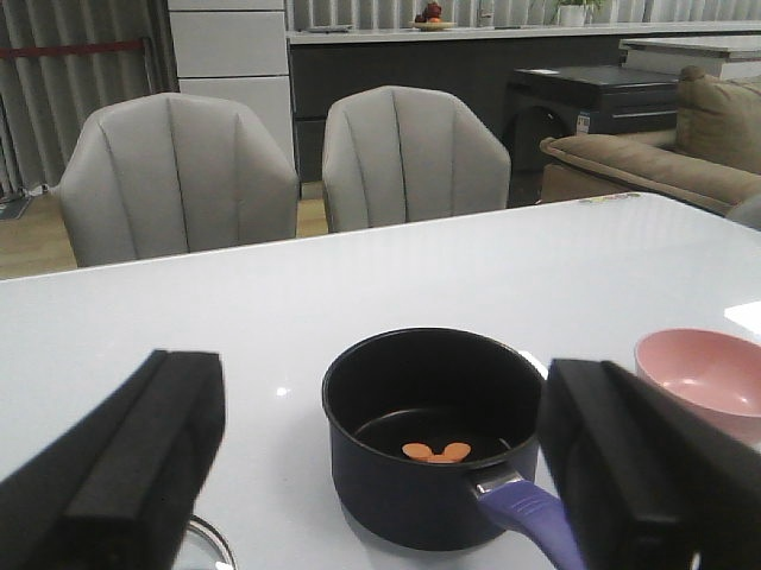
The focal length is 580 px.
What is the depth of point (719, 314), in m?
0.717
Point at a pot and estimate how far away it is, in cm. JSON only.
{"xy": [434, 388], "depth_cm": 52.4}
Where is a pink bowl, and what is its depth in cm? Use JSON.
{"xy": [709, 368], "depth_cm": 56.4}
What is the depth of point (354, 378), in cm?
49.0
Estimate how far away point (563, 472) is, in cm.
9.6
